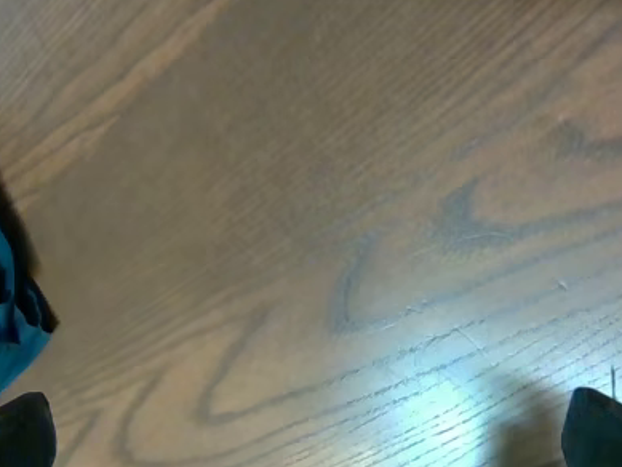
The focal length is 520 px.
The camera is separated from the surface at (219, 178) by 36.3 cm.
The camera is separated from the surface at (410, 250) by 31.7 cm.
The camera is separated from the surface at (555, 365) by 29.3 cm.
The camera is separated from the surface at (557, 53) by 27.6 cm.
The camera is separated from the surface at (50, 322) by 44.3 cm.
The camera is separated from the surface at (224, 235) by 36.6 cm.
